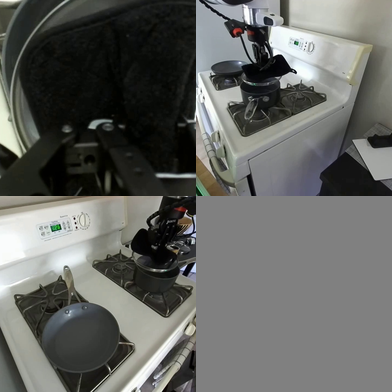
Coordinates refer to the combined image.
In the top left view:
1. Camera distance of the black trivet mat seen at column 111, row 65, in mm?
137 mm.
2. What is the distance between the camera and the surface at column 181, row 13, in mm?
123 mm.
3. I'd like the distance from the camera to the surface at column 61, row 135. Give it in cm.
11.8 cm.
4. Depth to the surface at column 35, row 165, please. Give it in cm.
9.9 cm.
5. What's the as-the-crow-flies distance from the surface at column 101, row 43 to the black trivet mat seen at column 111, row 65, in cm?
1.3 cm.
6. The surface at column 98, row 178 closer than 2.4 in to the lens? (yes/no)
No.
